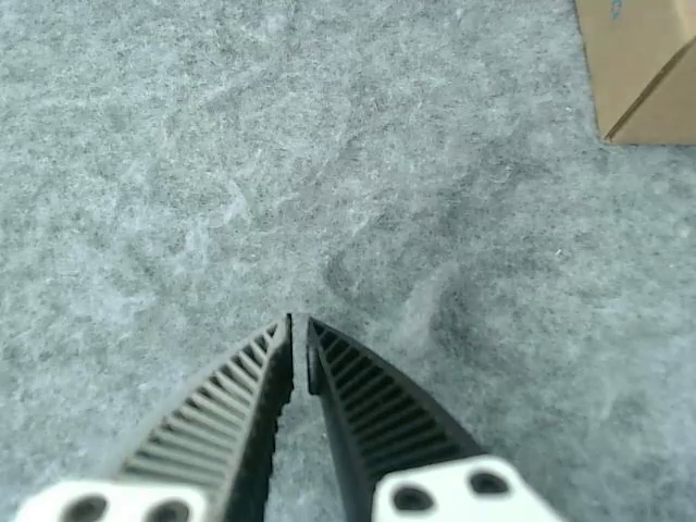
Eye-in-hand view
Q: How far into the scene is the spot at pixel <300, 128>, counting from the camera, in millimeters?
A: 179
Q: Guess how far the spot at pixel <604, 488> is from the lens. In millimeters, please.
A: 136
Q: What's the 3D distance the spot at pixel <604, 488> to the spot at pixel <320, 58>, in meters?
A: 0.172
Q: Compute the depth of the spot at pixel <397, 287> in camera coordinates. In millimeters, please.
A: 156
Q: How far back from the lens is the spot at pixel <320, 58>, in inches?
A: 7.5
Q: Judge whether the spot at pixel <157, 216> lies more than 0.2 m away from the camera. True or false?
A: false
